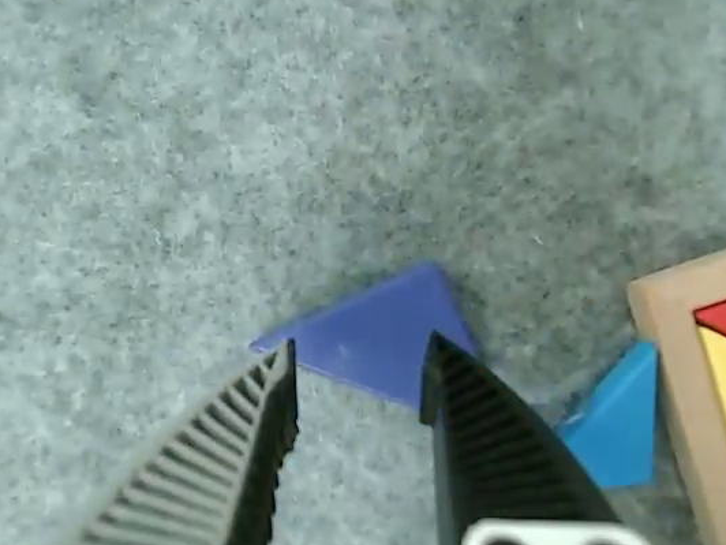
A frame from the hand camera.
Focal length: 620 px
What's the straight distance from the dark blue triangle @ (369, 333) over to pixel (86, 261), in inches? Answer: Somewhere around 2.7 inches.
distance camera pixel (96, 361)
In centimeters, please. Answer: That's 14.6 centimeters.
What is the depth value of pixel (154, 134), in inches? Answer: Pixel (154, 134) sits about 5.6 inches away.
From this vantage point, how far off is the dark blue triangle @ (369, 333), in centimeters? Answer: Around 14.1 centimeters.
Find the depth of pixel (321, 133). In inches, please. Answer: Close to 5.7 inches.
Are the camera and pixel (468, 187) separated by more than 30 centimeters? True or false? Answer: False.
